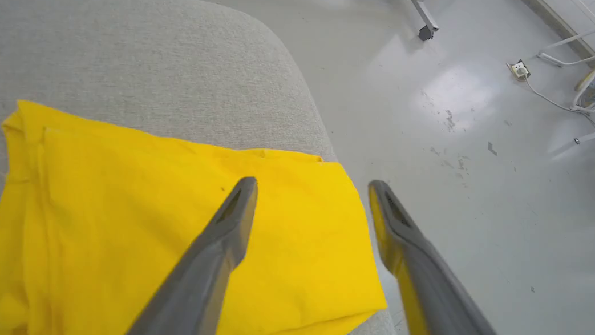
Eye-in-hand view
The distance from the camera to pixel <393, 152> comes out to 801 millimetres.
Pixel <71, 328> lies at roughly 118 millimetres from the camera.
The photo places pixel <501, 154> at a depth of 993 millimetres.
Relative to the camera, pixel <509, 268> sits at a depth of 778 millimetres.
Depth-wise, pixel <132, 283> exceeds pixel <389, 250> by 48 millimetres.
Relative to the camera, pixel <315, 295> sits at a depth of 189 millimetres.
